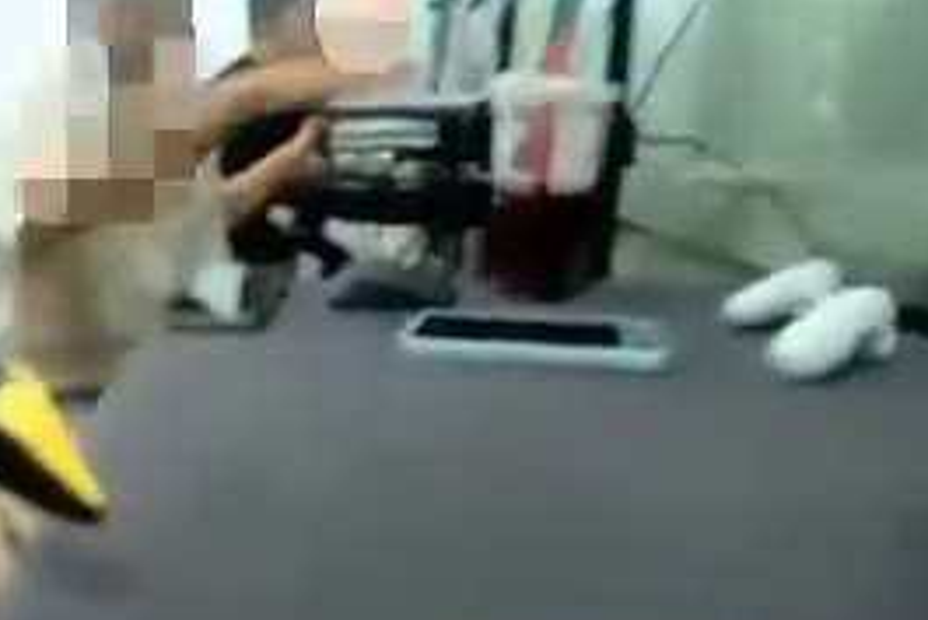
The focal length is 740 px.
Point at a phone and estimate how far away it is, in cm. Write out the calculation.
Pixel: (464, 334)
Edge pixels: (404, 330), (670, 346)
Size in pixels = √((670 − 404)² + (346 − 330)²) = 266 px
Real size ≈ 16.8 cm
Depth = focal length × real size ÷ size in pixels = 740 × 16.8 ÷ 266 = 46.7 cm
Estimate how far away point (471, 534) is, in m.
0.247
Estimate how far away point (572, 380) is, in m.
0.415
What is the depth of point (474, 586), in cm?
21.6
